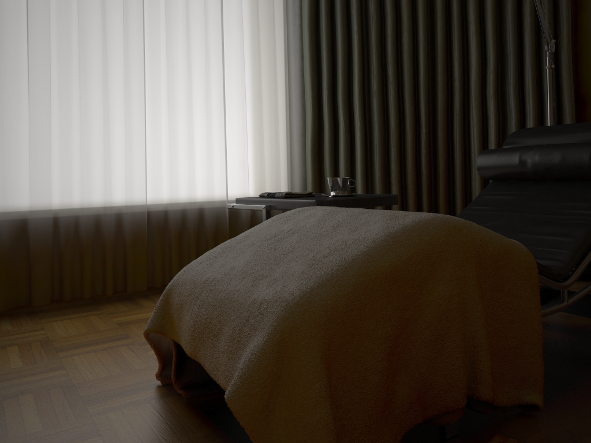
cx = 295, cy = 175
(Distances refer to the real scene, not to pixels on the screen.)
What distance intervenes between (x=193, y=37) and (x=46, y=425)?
2072mm

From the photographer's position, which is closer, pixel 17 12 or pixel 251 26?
pixel 17 12

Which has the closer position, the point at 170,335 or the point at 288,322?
the point at 288,322

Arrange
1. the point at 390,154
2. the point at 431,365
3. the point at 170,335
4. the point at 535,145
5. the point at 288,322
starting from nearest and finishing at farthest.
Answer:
the point at 288,322
the point at 431,365
the point at 170,335
the point at 535,145
the point at 390,154

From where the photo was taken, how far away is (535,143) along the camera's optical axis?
2103mm

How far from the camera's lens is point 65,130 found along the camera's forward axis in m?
2.44

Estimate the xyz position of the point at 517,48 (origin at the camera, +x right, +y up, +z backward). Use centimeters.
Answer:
(125, 71, -286)

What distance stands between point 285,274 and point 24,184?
1.78 metres

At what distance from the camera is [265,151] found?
10.0 feet

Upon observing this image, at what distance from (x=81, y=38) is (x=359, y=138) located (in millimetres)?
1576

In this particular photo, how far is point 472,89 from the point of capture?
2.95 metres

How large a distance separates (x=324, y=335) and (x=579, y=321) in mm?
1544

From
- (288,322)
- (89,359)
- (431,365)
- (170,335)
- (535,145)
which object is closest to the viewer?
(288,322)

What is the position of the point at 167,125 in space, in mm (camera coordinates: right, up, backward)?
(-684, 269, -2729)

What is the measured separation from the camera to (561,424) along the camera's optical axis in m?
1.22

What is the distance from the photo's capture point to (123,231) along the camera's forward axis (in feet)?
8.54

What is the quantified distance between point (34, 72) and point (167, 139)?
70 centimetres

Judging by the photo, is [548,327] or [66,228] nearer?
[548,327]

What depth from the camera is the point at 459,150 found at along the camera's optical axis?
297 cm

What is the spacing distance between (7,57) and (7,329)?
3.93 ft

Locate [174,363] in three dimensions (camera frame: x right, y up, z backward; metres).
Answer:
(-0.34, -0.52, -1.42)

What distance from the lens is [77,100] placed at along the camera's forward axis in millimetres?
2491

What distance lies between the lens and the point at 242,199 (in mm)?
2227
